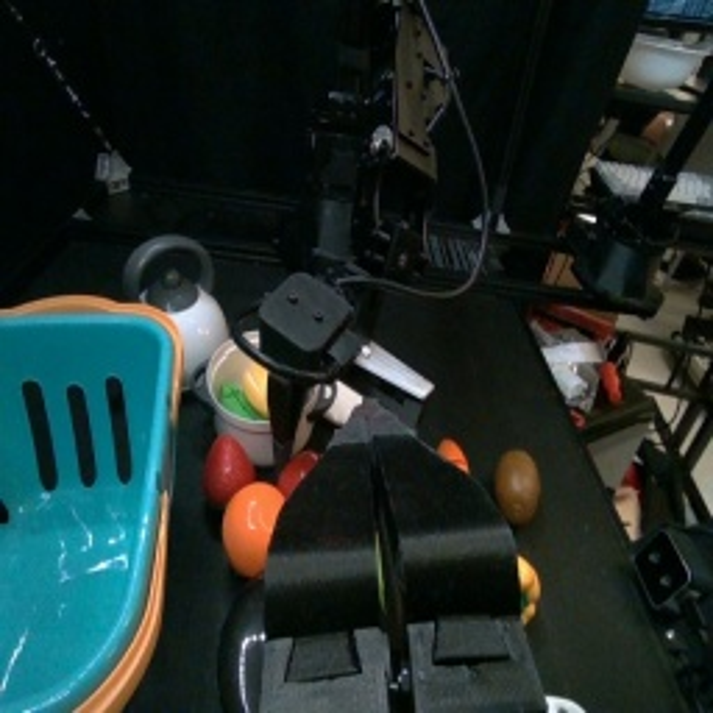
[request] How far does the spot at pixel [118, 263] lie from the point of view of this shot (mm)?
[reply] Looks like 644 millimetres.
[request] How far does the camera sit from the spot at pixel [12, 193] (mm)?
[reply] 561 millimetres or so.
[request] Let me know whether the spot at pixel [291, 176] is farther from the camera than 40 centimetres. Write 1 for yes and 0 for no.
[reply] 1
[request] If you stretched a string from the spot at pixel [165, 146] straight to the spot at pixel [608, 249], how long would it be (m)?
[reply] ~0.808 metres
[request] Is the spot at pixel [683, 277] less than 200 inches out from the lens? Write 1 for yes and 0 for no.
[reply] 1
